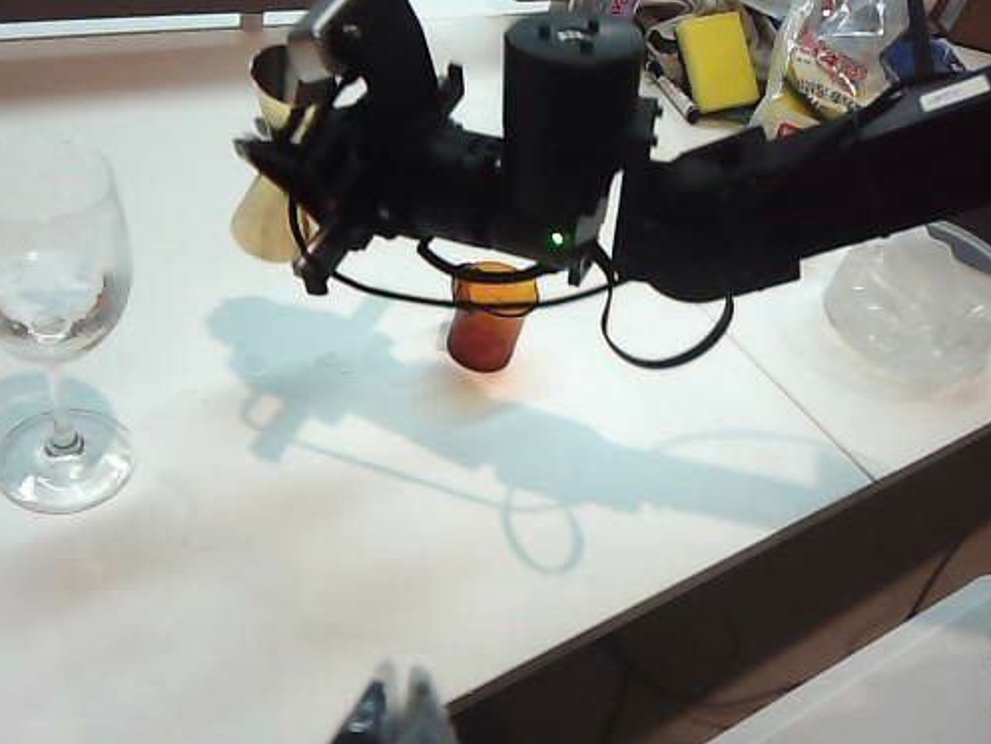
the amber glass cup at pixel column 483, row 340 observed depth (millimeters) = 645
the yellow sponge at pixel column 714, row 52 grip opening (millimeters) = 72
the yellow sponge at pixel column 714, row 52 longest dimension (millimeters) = 102
